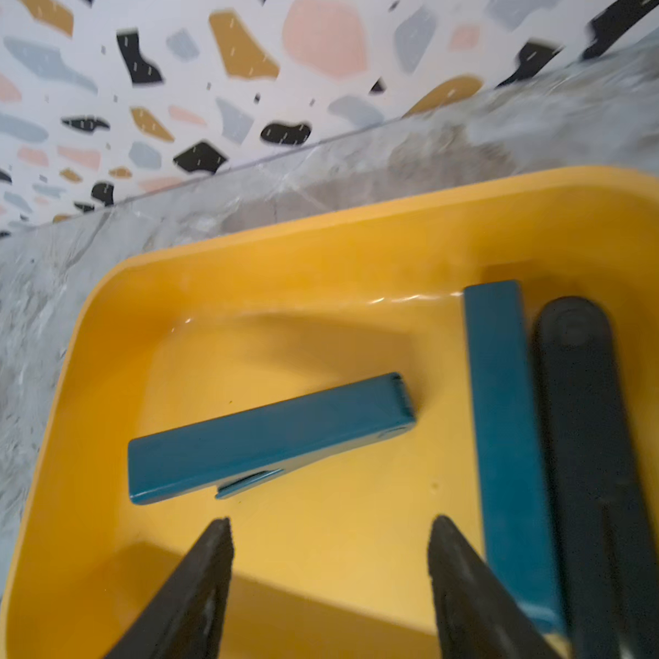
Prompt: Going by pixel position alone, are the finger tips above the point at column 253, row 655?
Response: yes

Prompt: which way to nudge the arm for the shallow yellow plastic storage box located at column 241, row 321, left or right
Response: left

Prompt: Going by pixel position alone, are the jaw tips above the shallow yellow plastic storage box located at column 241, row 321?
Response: no

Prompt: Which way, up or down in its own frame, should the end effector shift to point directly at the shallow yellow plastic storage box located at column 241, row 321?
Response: down

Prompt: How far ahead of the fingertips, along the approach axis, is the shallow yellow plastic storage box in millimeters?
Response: 194

